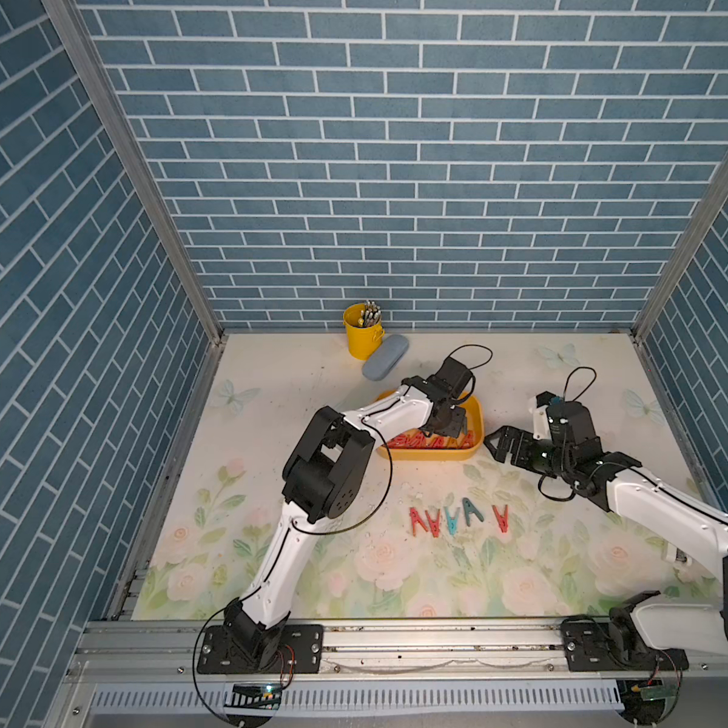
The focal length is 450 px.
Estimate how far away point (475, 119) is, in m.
0.84
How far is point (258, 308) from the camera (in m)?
1.21
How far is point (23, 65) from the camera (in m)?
0.65
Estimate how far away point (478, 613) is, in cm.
79.4
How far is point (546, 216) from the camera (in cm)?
100.3
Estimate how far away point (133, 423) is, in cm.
90.5
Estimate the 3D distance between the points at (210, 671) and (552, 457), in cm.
66.2
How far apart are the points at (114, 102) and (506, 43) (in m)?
0.70
